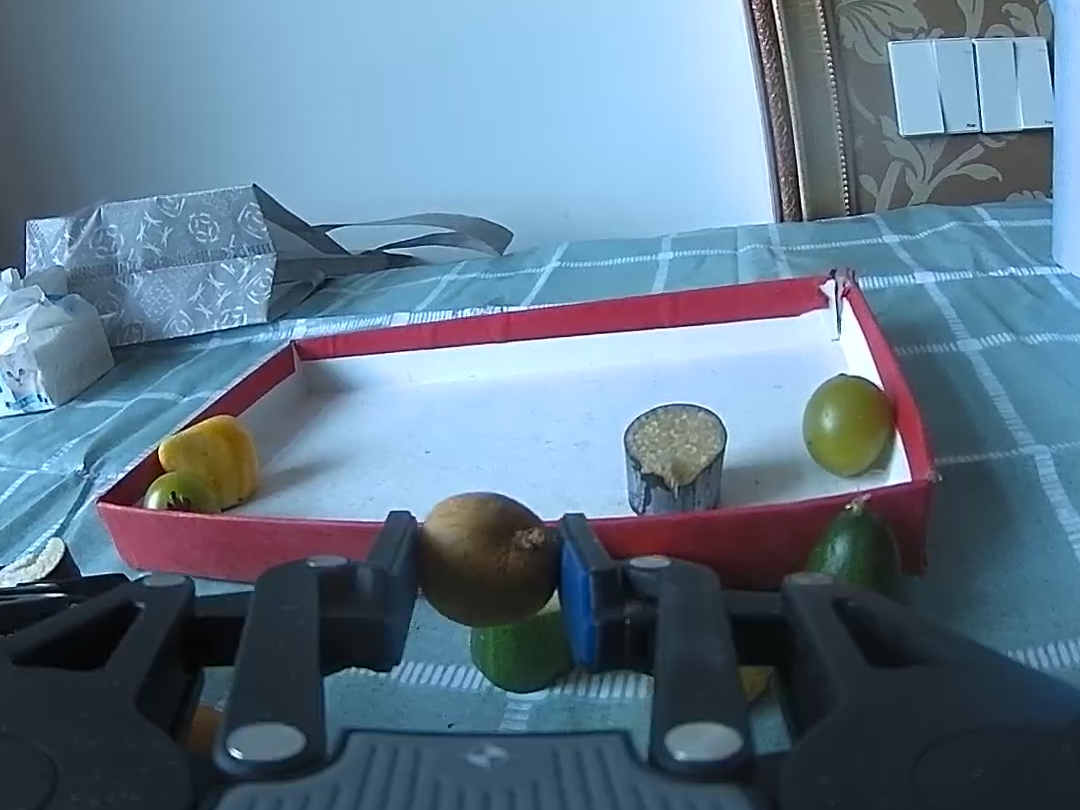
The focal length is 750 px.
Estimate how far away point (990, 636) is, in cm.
16.4
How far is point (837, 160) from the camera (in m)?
0.621
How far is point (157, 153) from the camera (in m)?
0.935
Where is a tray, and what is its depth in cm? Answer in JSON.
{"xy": [364, 426], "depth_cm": 37.8}
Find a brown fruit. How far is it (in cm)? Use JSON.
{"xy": [487, 557], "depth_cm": 12.3}
